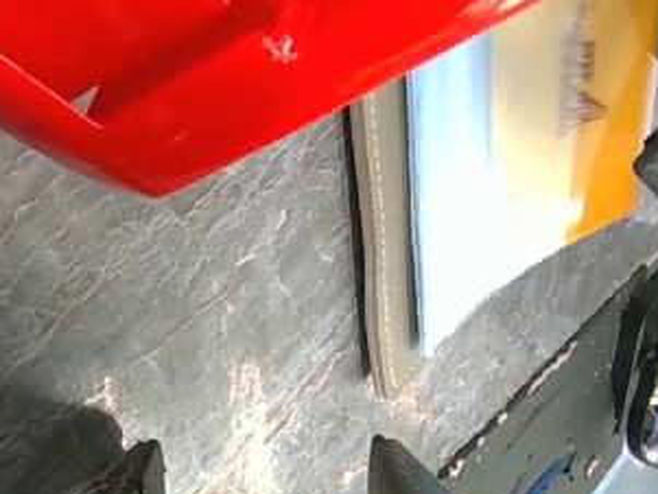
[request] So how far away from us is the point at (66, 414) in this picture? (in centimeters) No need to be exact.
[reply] I'd say 13 centimeters.
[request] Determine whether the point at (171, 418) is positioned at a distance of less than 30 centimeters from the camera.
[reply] Yep.
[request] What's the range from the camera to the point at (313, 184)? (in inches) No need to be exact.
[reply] 7 inches, roughly.
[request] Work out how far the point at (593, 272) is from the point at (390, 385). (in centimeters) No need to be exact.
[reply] Approximately 15 centimeters.
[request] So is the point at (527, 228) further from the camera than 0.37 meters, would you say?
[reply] Nope.
